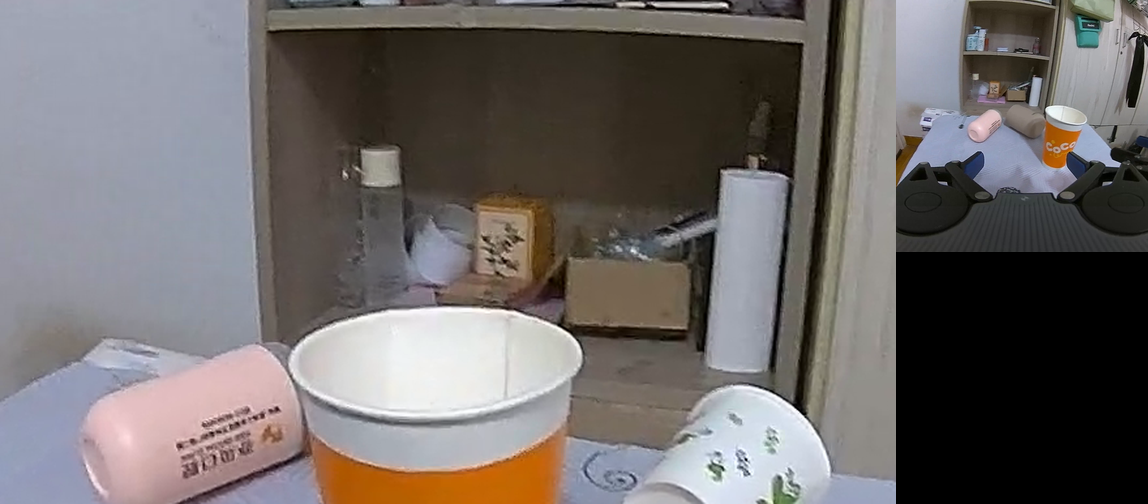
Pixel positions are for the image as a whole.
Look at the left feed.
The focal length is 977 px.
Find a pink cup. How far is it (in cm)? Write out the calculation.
Location: (187, 447)
Edge pixels: (168, 373), (215, 492)
Span in the image = √((215 − 168)² + (492 − 373)²) = 128 px
Actual span ≈ 6.0 cm
Distance from the camera = focal length × actual span / span in the image = 977 × 6.0 / 128 = 45.8 cm
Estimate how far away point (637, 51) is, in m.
0.991
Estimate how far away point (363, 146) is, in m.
1.013
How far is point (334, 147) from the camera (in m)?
0.944
